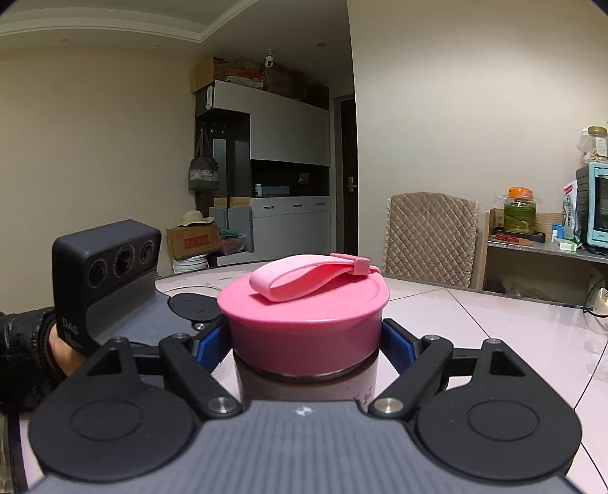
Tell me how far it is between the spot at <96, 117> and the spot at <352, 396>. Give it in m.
2.466 m
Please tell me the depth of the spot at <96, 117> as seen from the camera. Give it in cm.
155.6 cm
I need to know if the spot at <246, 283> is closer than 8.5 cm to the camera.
no
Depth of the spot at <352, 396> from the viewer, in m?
0.118 m
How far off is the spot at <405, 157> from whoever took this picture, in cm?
127.2 cm
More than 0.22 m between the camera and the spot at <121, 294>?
no
